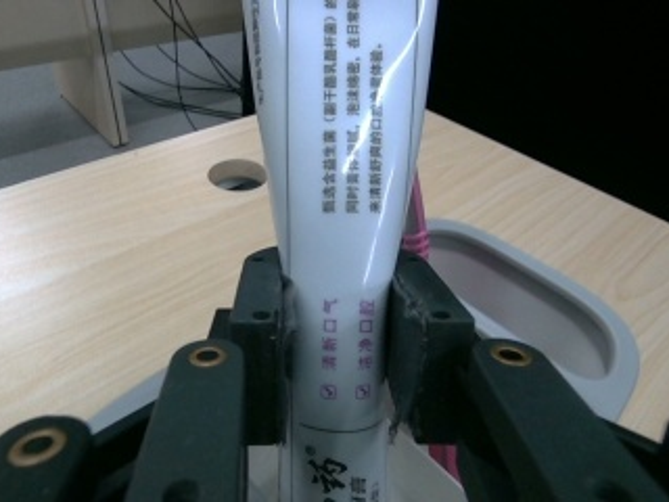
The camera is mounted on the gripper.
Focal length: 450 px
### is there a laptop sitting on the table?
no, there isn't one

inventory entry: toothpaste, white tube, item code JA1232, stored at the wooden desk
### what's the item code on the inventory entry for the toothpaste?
the item code for the toothpaste is JA1232.

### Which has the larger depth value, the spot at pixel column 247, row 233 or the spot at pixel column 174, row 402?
The spot at pixel column 247, row 233 is the farther one.

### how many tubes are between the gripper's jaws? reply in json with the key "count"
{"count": 1}

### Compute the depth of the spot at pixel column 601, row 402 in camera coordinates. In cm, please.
11.4 cm or so.

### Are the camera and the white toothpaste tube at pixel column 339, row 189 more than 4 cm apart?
yes

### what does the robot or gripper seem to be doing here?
it seems to be gripping a tube to pick it up or put it down.

